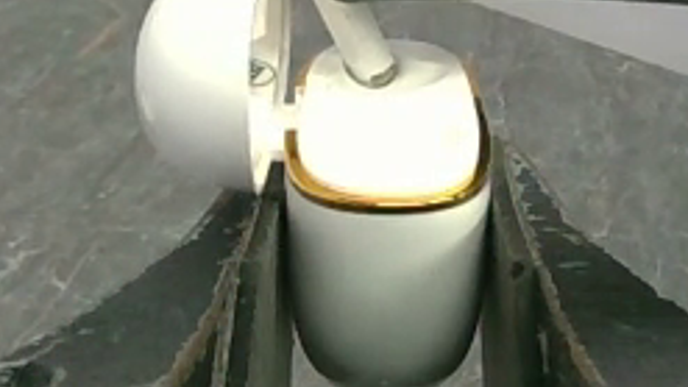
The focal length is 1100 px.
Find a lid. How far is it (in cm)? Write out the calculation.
Location: (213, 45)
Edges: (137, 59), (288, 59)
Span in the image = 288 − 137 = 151 px
Real span ≈ 1.9 cm
Distance from the camera = focal length × real span ÷ span in the image = 1100 × 1.9 ÷ 151 = 13.8 cm
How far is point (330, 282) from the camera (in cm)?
12.6
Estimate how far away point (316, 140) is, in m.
0.128
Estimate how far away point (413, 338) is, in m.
0.128
